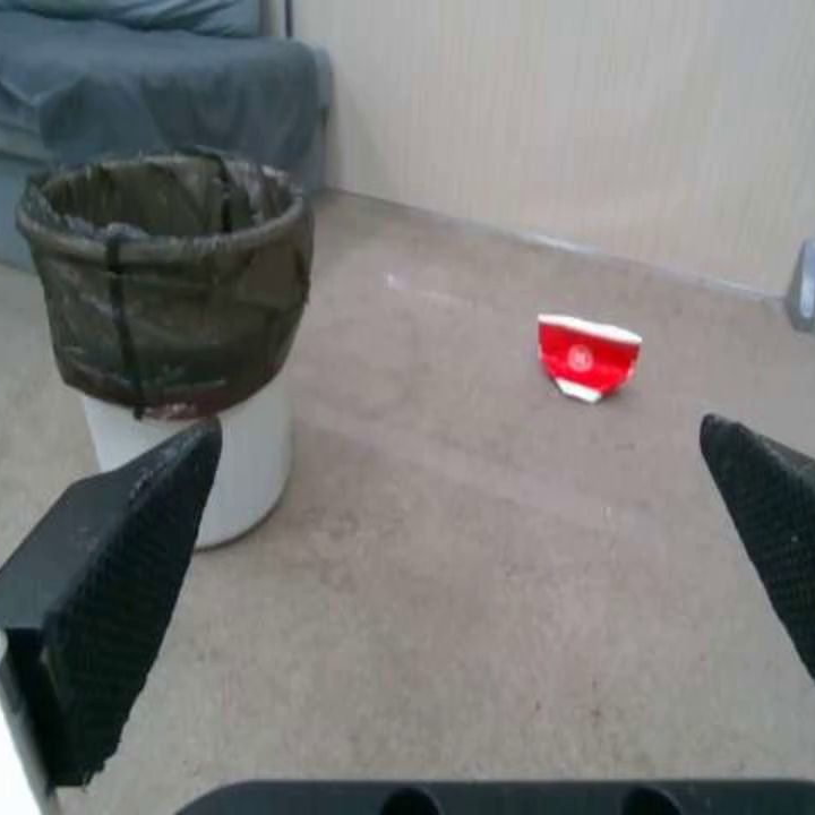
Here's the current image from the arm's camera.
longest extent of the crushed red-and-white cup:
13.7 cm
the trash bin distance from lens:
40.4 cm
the crushed red-and-white cup depth value:
81.9 cm
